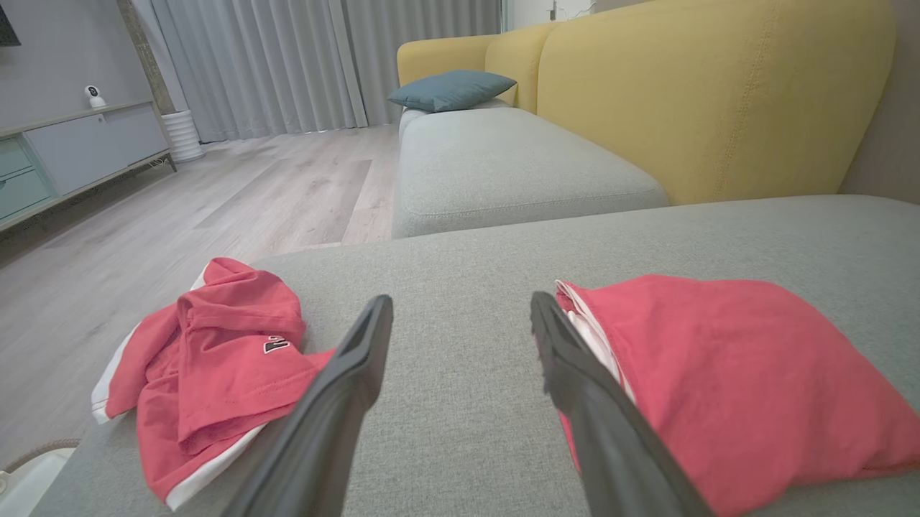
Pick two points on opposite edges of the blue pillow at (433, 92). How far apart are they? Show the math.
Actual size: about 66.1 cm
Opposite edges: (388, 98), (515, 82)
Apparent size = sqrt((515 - 388)^2 + (98 - 82)^2) = 128 px
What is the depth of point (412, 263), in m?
0.427
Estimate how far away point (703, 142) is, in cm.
65.3
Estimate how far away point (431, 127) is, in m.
1.233
